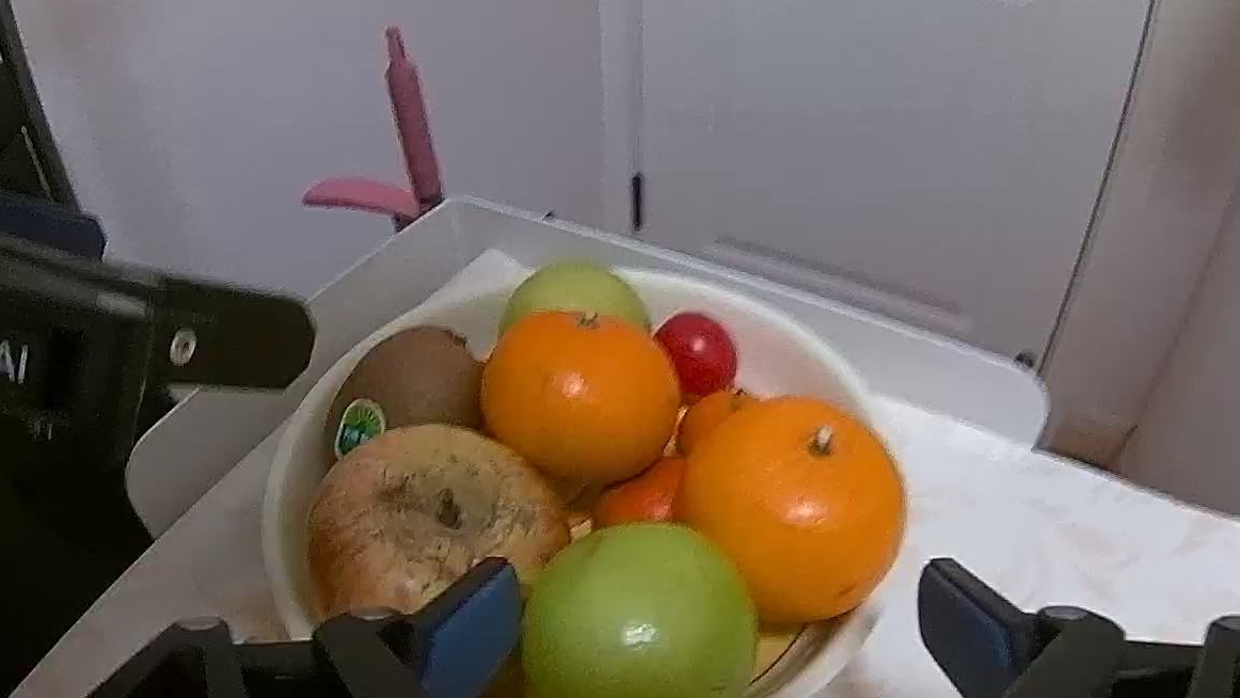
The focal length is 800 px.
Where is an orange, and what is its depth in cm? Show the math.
Position in the image: (794, 485)
Edges: (729, 417), (872, 590)
Apparent size = √((872 − 729)² + (590 − 417)²) = 224 px
True size ≈ 5.7 cm
Depth = focal length × true size ÷ apparent size = 800 × 5.7 ÷ 224 = 20.4 cm
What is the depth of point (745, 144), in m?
1.241
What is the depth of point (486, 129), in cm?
104.4
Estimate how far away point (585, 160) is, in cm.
131.6
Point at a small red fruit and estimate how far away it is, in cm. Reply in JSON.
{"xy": [699, 346], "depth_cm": 28.2}
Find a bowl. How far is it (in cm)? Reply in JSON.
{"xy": [782, 355], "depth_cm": 28.8}
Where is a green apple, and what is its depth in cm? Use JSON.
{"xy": [639, 620], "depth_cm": 15.3}
